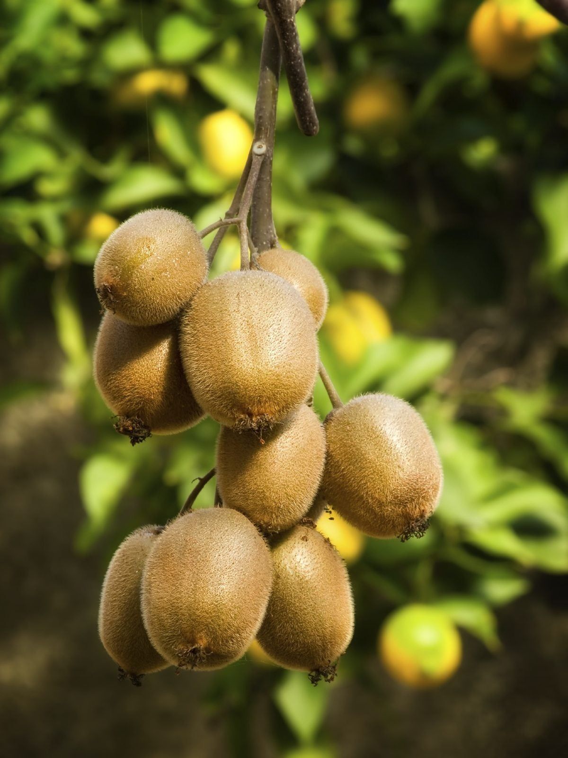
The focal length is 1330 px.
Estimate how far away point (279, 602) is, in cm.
53.2
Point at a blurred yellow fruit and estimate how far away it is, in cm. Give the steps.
Position in the image: (420, 646)
Edge pixels: (390, 615), (450, 676)
Size in pixels = sqrt((450 - 390)^2 + (676 - 615)^2) = 86 px
Real size: about 6.4 cm
Distance from the camera = focal length * real size / size in pixels = 1330 * 6.4 / 86 = 99.0 cm
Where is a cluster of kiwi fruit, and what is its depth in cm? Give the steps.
Position in the image: (257, 458)
Edge pixels: (189, 220), (287, 667)
Size in pixels = sqrt((287 - 189)^2 + (667 - 220)^2) = 458 px
Real size: about 17.9 cm
Distance from the camera = focal length * real size / size in pixels = 1330 * 17.9 / 458 = 52.0 cm
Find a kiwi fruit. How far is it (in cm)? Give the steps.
Position in the image: (127, 608)
Edge pixels: (128, 535), (133, 684)
Size in pixels = sqrt((133 - 128)^2 + (684 - 535)^2) = 149 px
Real size: about 6.0 cm
Distance from the camera = focal length * real size / size in pixels = 1330 * 6.0 / 149 = 53.6 cm
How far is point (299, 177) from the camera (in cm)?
109.5
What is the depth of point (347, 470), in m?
0.54
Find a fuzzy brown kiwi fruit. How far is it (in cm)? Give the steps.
Position in the image: (206, 588)
Edge pixels: (188, 667), (226, 508)
Size in pixels = sqrt((226 - 188)^2 + (667 - 508)^2) = 163 px
Real size: about 6.2 cm
Distance from the camera = focal length * real size / size in pixels = 1330 * 6.2 / 163 = 50.6 cm
